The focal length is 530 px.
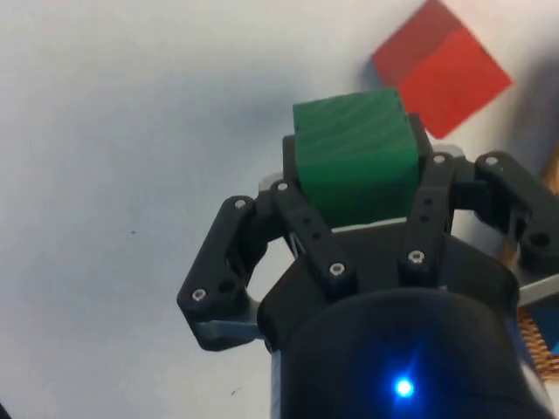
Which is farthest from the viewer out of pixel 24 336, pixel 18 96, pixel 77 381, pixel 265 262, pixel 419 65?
pixel 77 381

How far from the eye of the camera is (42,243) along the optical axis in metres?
0.39

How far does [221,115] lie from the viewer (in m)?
0.34

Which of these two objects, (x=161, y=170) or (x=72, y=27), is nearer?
(x=72, y=27)

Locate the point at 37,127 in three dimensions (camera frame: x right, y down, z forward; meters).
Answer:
(-0.152, -0.057, 0.334)

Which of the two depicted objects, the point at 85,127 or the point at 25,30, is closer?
the point at 25,30

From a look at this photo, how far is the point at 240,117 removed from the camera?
34.1 centimetres

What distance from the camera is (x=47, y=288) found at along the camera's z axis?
1.386 feet

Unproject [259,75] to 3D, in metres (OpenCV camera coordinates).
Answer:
(-0.013, -0.087, 0.324)

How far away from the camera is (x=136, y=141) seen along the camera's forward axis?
13.63 inches

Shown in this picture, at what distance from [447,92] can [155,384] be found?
385 millimetres

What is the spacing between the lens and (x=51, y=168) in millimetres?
354

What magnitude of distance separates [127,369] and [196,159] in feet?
0.80

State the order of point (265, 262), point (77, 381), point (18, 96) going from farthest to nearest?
point (77, 381) → point (265, 262) → point (18, 96)

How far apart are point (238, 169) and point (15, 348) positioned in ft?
0.88

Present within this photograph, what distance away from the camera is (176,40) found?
1.009ft

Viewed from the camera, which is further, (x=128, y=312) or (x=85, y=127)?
(x=128, y=312)

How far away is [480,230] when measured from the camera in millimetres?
421

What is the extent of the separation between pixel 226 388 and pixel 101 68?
0.34m

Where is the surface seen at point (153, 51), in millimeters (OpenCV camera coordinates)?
(-74, -98, 310)

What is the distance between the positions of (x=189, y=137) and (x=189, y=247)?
9.7 centimetres

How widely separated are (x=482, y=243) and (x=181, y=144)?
25.2 cm

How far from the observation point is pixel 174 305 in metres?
0.45
